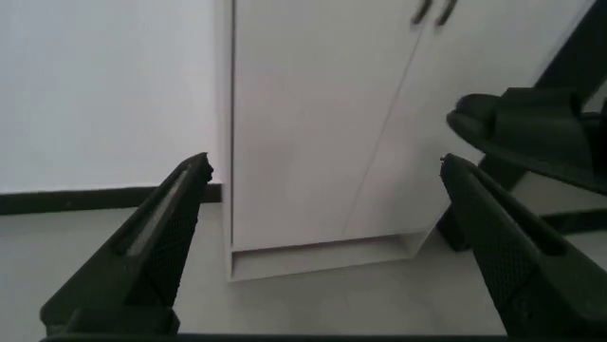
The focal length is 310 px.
Question: Pixel (x=355, y=167) and pixel (x=319, y=214): distance?
A) 0.20m B) 0.12m C) 0.07m D) 0.33m
Answer: B)

Question: Which one's further back, pixel (x=319, y=214) or pixel (x=243, y=183)?
A) pixel (x=319, y=214) B) pixel (x=243, y=183)
Answer: A)

Question: Estimate the depth separation of pixel (x=404, y=289) relative to pixel (x=479, y=85).
A) 0.26m B) 0.50m
Answer: A)

